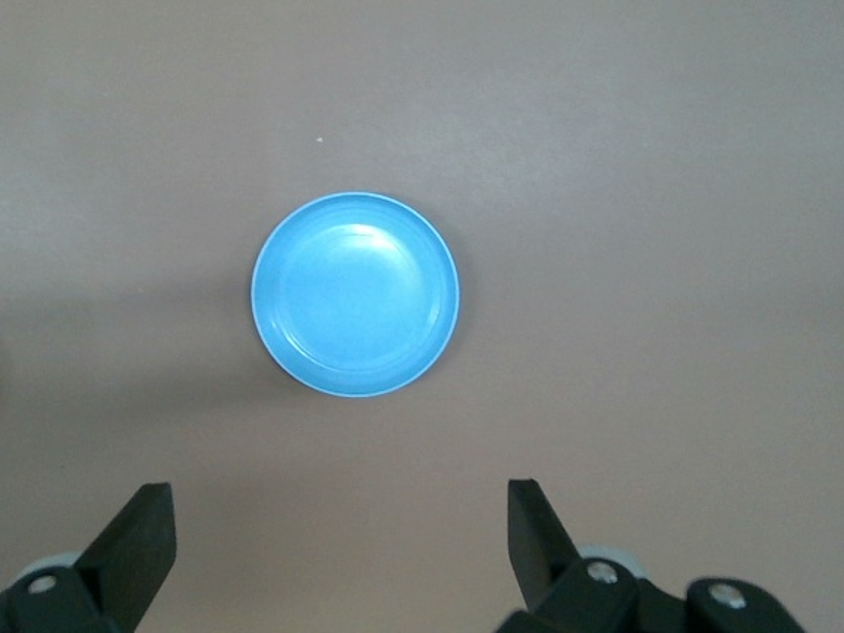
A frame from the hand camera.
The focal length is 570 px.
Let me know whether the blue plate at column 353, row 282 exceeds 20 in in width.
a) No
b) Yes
a) No
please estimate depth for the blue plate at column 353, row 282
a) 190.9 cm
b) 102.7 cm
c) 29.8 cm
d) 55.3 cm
d) 55.3 cm
